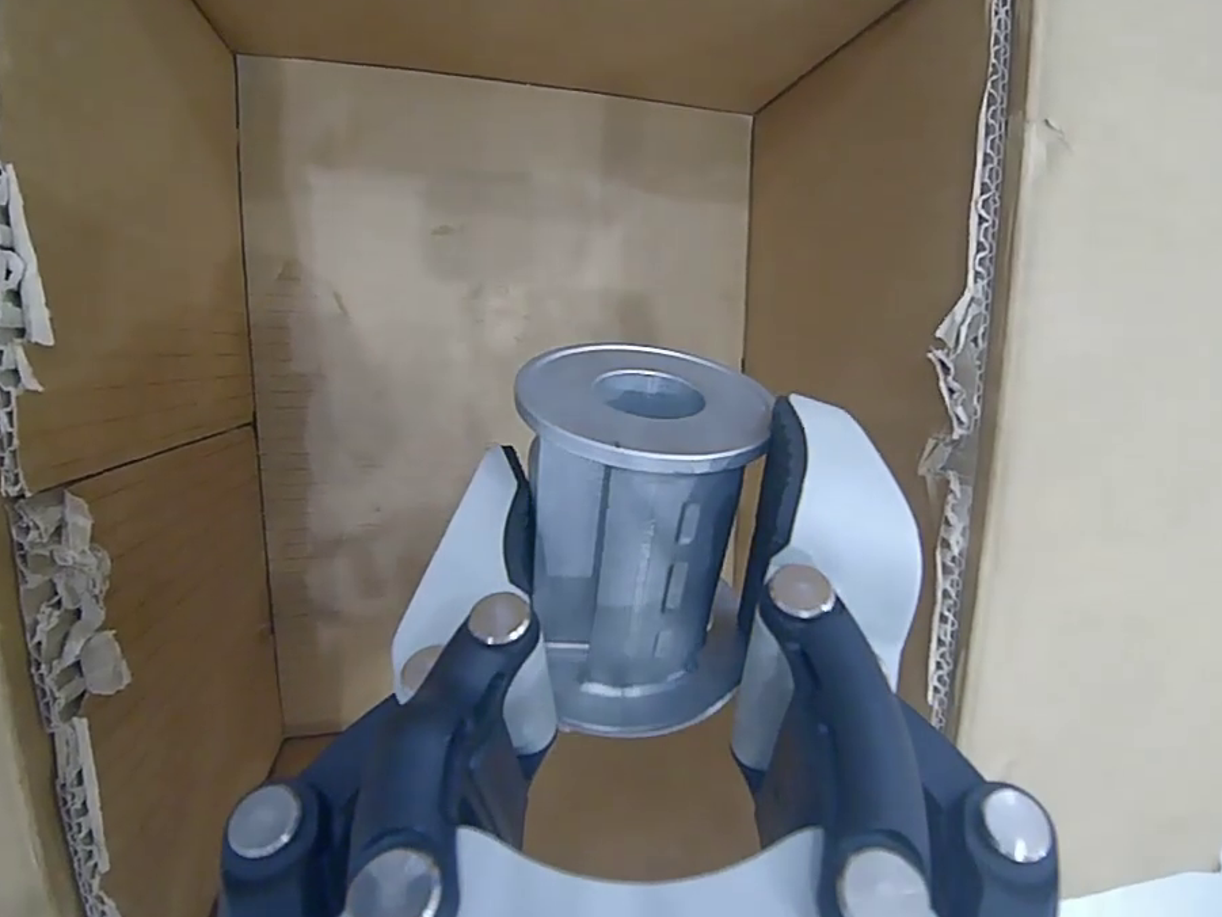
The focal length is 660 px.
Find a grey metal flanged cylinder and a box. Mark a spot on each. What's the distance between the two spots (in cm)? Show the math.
Grey metal flanged cylinder: at (638, 535), depth ≈ 10.4 cm
Box: at (117, 110), depth ≈ 16.1 cm
Difference in the image plane ≈ 16.7 cm
Depth difference = 16.1 - 10.4 = 5.7 cm
Total distance = √(difference in the image plane² + depth difference²) = √(16.7² + 5.7²) = 17.6 cm
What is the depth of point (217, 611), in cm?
22.3
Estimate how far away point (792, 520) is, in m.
0.10
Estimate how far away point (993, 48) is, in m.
0.17
